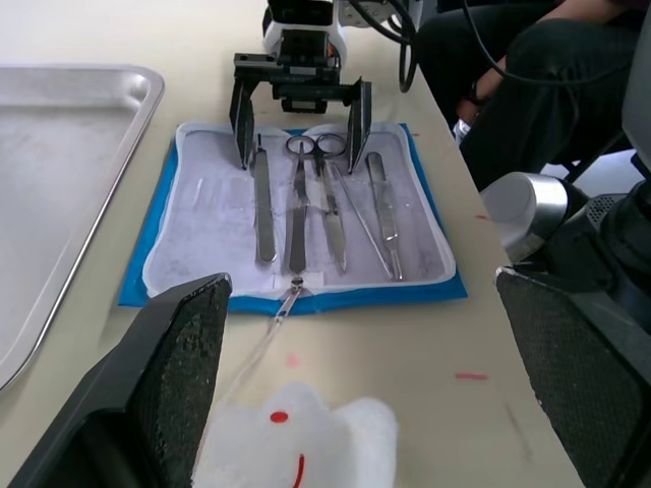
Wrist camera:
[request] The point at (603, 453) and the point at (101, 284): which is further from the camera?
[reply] The point at (101, 284) is farther.
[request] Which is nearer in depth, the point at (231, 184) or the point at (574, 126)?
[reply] The point at (231, 184), by the look of it.
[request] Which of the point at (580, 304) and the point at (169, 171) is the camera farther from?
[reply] The farther one is the point at (169, 171).
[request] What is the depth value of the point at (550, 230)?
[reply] Depth: 41.2 centimetres.
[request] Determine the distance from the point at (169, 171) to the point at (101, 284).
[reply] roughly 9.3 centimetres
